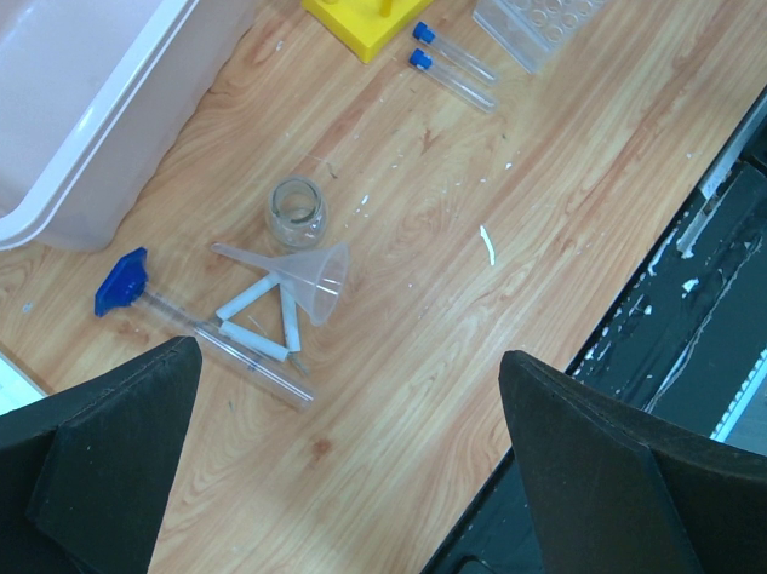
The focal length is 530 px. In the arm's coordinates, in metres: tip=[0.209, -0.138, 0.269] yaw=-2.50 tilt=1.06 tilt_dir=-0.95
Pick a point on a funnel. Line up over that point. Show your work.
Funnel: pixel (314, 275)
Spot straight below the gripper: (334, 374)
Offset right in the picture ≈ -0.018 m
Offset up in the picture ≈ 0.072 m
Picture right, in the arm's axes = (cos(yaw), sin(yaw)) = (cos(-2.50), sin(-2.50)) = (-0.801, -0.598)
Picture up, in the arm's axes = (-sin(yaw), cos(yaw)) = (0.598, -0.801)
Move = offset right · picture right + offset up · picture up = -0.018 · (-0.801, -0.598) + 0.072 · (0.598, -0.801) = (0.057, -0.047) m
Goal = tip + move = (0.209, -0.138) + (0.057, -0.047) = (0.266, -0.185) m
Length of the move = √(0.057² + (-0.047)²) = 0.074 m
Lined up before the move (within 0.02 m)? 0.074 ≥ 0.02, so no
